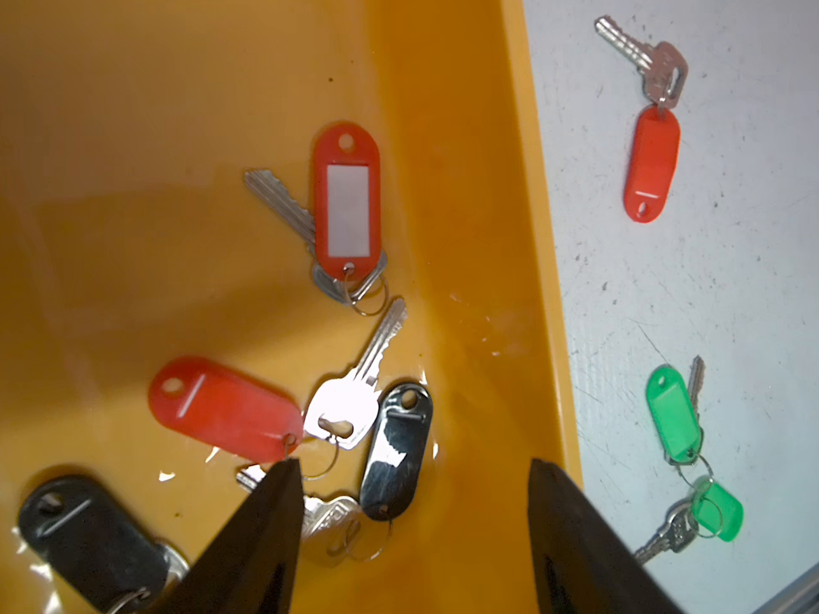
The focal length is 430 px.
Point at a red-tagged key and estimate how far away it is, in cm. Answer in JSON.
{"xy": [203, 399], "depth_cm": 13.6}
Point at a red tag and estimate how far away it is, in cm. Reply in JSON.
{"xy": [658, 132], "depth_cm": 19.1}
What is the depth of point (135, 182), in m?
0.126
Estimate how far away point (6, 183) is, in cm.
11.5
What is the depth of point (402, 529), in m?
0.164
